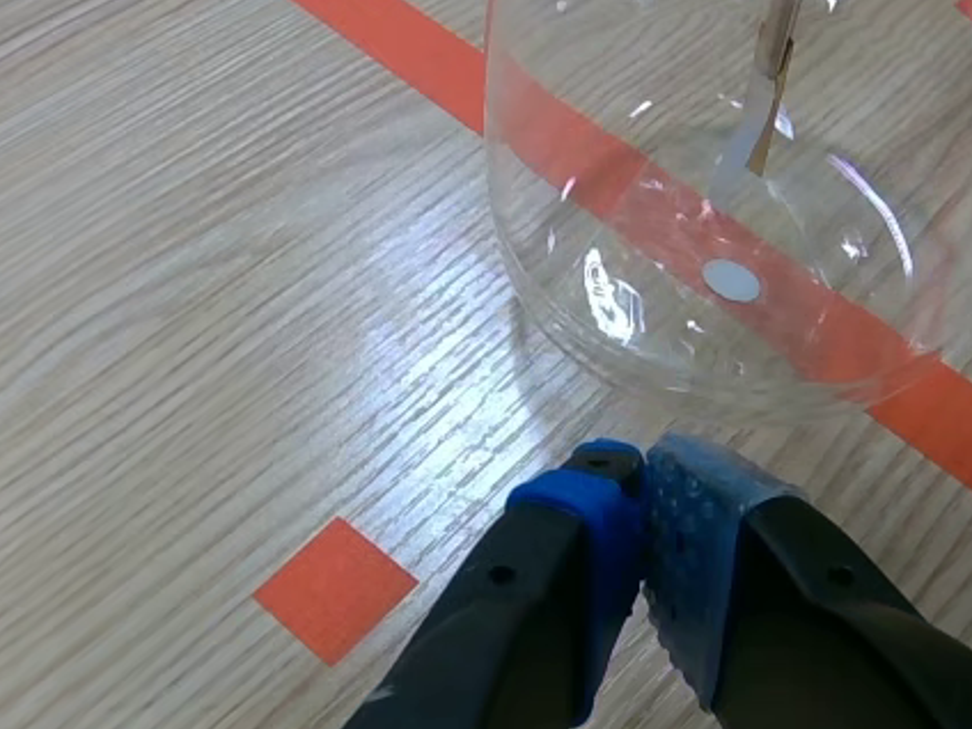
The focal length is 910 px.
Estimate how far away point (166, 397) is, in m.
0.171
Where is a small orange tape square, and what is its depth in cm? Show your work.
Pixel: (340, 583)
Edges: (293, 631), (376, 548)
Size in the image = sqrt((376 - 293)**2 + (631 - 548)**2) = 117 px
Physical size ~ 1.9 cm
Distance from the camera = focal length * physical size / size in the image = 910 * 1.9 / 117 = 14.8 cm
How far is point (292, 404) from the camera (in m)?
0.170
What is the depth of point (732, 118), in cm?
20.6
